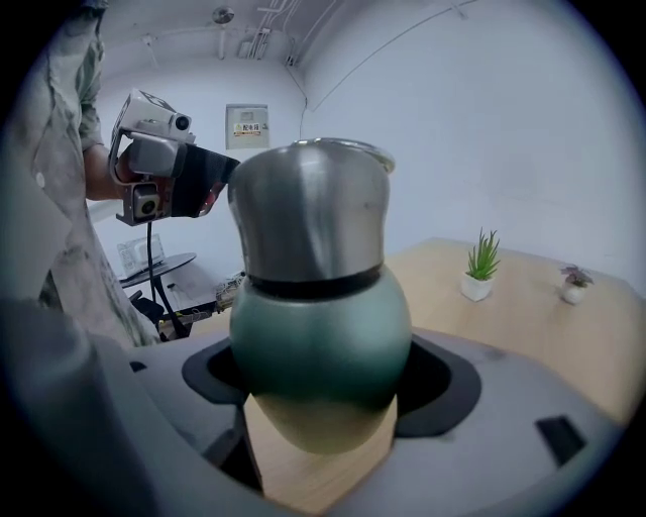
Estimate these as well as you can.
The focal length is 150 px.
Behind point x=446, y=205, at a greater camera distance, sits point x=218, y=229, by 0.78 meters.
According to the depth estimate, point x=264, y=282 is 0.08 meters from the camera.
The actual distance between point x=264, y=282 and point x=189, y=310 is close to 2.15 meters.
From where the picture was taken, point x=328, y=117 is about 1.21 meters away.
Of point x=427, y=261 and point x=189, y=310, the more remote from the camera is point x=189, y=310.
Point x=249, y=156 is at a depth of 1.36 meters.
